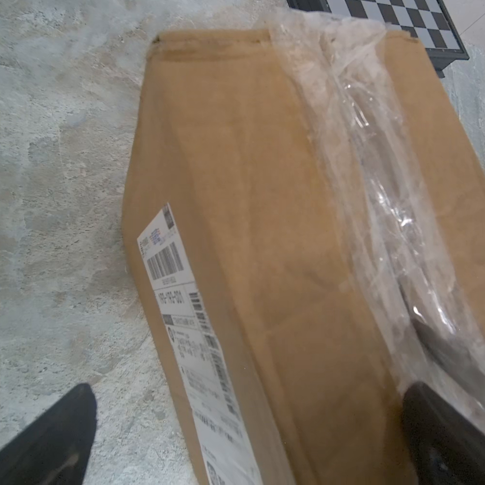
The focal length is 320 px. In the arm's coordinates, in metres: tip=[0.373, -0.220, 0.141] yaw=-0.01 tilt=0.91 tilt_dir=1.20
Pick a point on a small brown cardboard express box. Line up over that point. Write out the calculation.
Small brown cardboard express box: pixel (274, 355)
Where the gripper would land: (245, 401)
Gap right in the image ≈ -0.002 m
Gap up in the image ≈ 0.012 m
Image right, in the arm's axes = (cos(yaw), sin(yaw)) = (cos(-0.01), sin(-0.01)) = (1.000, -0.010)
Image up, in the arm's axes = (-sin(yaw), cos(yaw)) = (0.010, 1.000)
Move = gap right * image right + gap up * image up = -0.002 * (1.000, -0.010) + 0.012 * (0.010, 1.000) = (-0.002, 0.012) m
Target = tip + move = (0.373, -0.220) + (-0.002, 0.012) = (0.371, -0.208) m
Length of the move = sqrt((-0.002)^2 + 0.012^2) = 0.012 m
Lined up before the move (within 0.02 m)? 0.012 < 0.02, so yes
